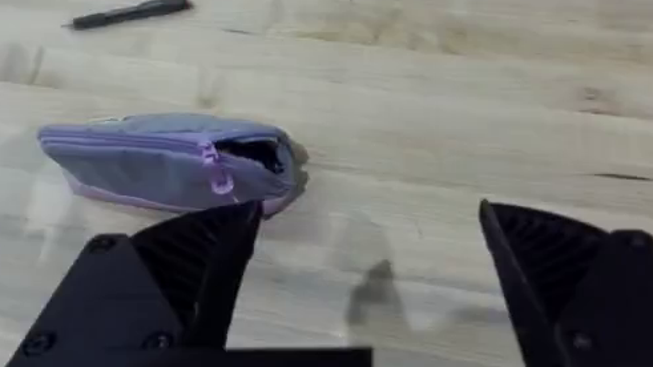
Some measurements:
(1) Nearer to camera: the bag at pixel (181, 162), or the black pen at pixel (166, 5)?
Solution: The bag
